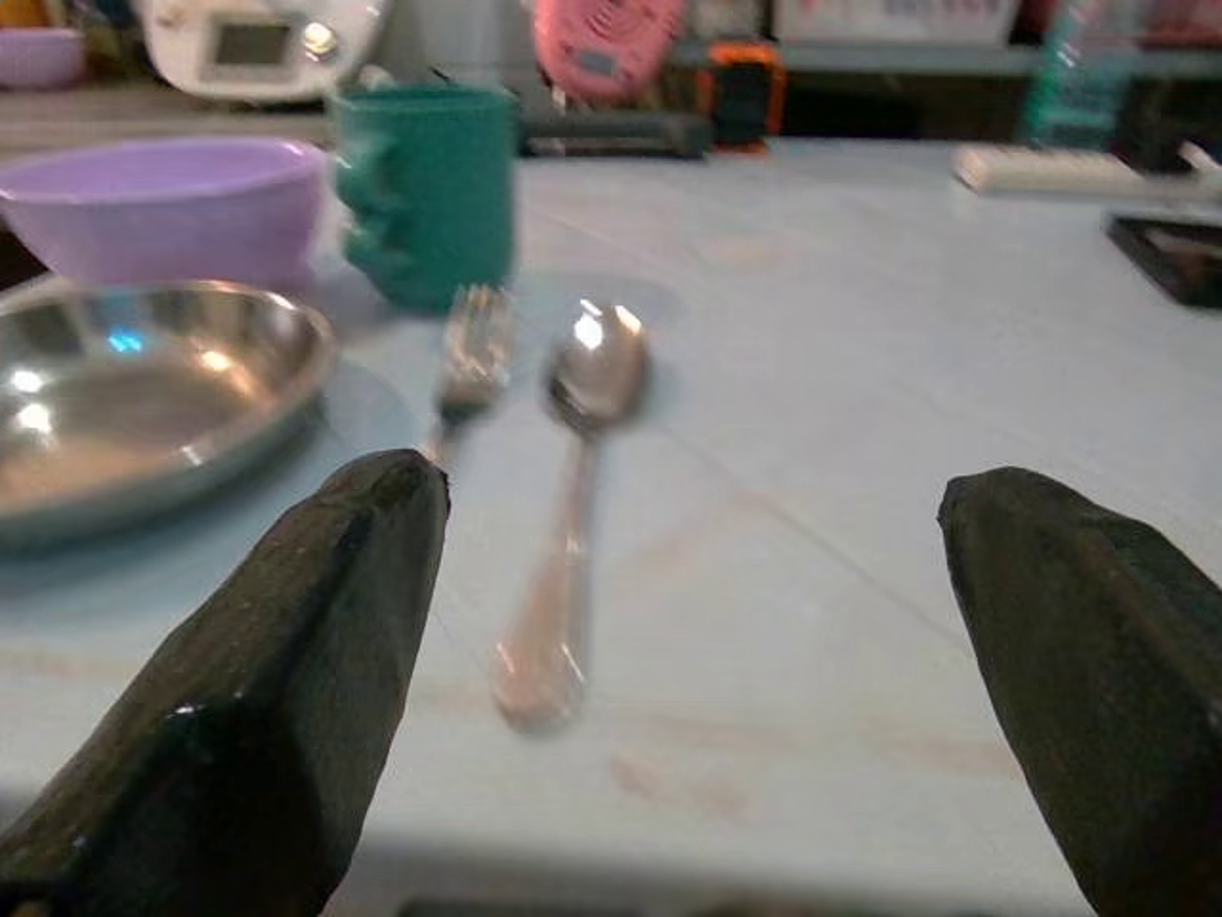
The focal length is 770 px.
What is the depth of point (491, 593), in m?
0.21
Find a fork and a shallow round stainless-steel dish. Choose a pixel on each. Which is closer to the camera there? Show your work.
Fork: pixel (482, 323), depth ~ 34.8 cm
Shallow round stainless-steel dish: pixel (146, 392), depth ~ 29.0 cm
Comparison: 29.0 < 34.8
Closer to the camera: shallow round stainless-steel dish
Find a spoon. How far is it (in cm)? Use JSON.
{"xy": [596, 381], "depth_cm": 28.9}
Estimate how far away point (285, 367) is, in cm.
29.6
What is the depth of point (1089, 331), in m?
0.37
